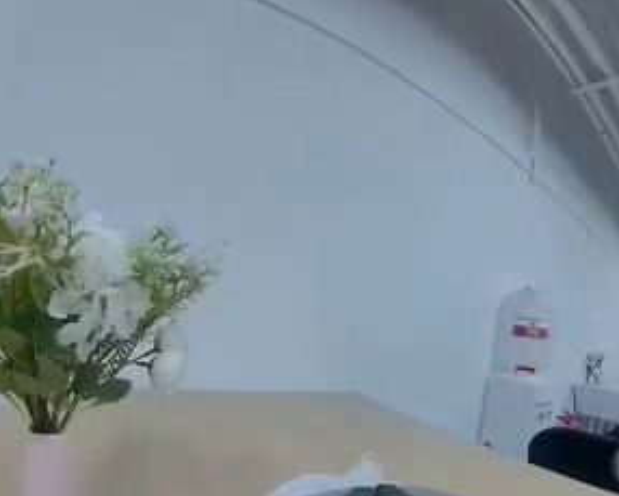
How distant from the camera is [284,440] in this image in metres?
0.56

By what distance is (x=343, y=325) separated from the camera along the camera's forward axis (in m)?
1.10

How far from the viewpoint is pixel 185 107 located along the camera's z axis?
99.0cm

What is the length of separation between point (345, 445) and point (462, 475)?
23.9 centimetres

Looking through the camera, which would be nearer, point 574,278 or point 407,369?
point 407,369

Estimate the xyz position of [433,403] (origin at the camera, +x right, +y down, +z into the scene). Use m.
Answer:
(0.533, 0.668, 1.227)

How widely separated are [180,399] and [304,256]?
0.57m

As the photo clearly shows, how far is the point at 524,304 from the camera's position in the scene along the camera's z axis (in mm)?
1367

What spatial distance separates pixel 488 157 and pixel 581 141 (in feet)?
5.57

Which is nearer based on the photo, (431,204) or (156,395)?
(156,395)

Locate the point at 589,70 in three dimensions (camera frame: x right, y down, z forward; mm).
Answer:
(1619, -1229, 1536)

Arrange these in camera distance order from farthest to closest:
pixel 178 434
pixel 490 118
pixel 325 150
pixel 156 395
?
pixel 490 118
pixel 325 150
pixel 156 395
pixel 178 434

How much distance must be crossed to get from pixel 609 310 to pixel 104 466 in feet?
12.45

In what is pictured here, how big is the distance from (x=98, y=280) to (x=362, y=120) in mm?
1217

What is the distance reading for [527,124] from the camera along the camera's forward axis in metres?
1.87

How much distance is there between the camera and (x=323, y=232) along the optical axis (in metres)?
1.13

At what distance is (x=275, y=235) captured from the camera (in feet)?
3.47

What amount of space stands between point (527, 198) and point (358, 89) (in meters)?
1.24

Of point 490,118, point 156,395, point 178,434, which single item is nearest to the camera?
point 178,434

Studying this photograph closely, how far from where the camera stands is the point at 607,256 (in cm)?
240.7

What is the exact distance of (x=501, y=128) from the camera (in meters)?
1.71

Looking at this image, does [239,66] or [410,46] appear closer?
[239,66]

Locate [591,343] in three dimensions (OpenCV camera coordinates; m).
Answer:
(2.440, 0.709, 2.089)
